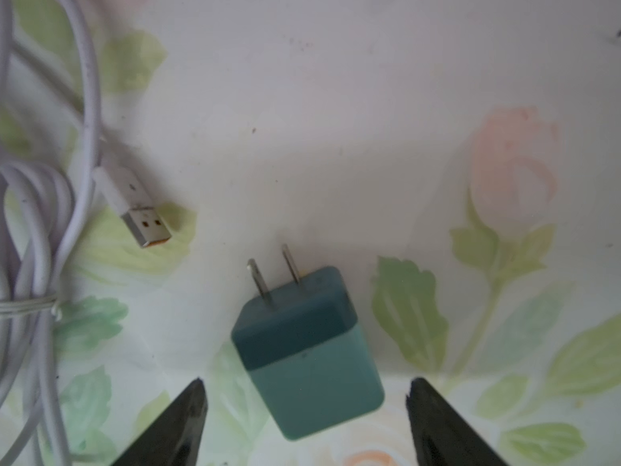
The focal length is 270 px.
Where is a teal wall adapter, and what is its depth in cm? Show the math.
Position in the image: (305, 352)
Edges: (241, 362), (358, 318)
Span in pixels = √((358 − 241)² + (362 − 318)²) = 125 px
Real span ≈ 4.2 cm
Distance = focal length × real span / span in pixels = 270 × 4.2 / 125 = 9.1 cm
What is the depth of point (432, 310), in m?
0.113
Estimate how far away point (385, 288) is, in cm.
11.1
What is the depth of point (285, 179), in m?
0.102
